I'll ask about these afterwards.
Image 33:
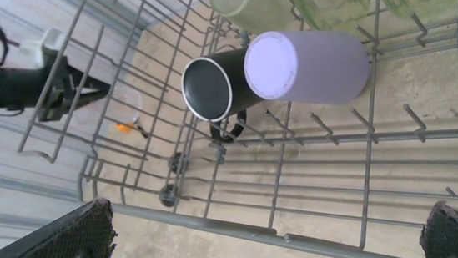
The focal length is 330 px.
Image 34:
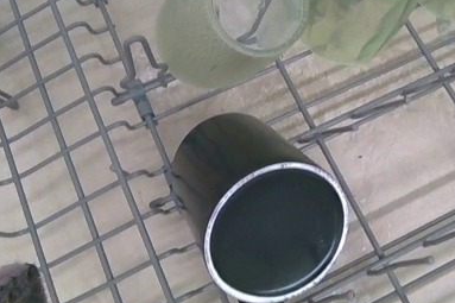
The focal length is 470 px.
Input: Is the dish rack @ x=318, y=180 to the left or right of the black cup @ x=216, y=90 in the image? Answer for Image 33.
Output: right
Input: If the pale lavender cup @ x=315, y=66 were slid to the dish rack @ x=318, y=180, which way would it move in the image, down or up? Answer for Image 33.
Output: down
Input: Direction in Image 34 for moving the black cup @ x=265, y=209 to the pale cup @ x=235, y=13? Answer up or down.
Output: up
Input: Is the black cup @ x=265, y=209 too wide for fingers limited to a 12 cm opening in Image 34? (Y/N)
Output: N
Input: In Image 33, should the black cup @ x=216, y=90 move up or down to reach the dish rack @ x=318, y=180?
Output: down
